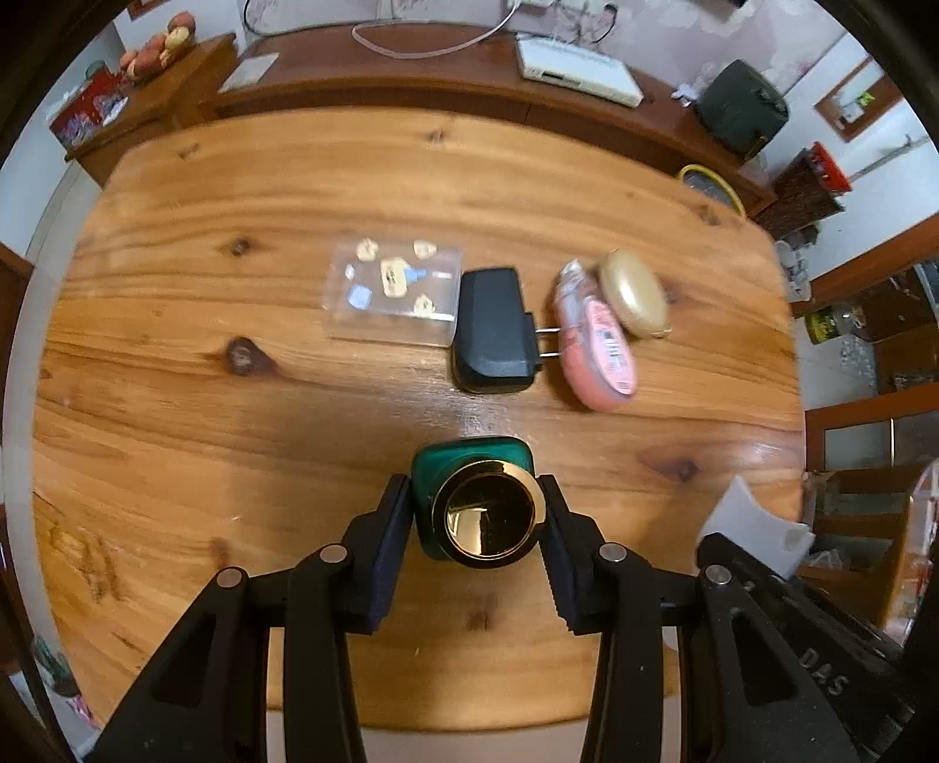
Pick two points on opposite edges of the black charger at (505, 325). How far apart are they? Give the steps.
Real size ≈ 5.9 cm
Opposite edges: (505, 267), (505, 392)
Apparent size = 392 - 267 = 125 px
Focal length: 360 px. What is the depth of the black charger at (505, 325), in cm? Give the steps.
Distance = focal length · real size / apparent size = 360 · 5.9 / 125 = 17.0 cm
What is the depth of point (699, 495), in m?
0.187
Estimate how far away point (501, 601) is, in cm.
15.9
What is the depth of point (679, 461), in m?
0.187
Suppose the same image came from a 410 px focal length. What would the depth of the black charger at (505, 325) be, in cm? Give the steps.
Distance = focal length · real size / apparent size = 410 · 5.9 / 125 = 19.4 cm
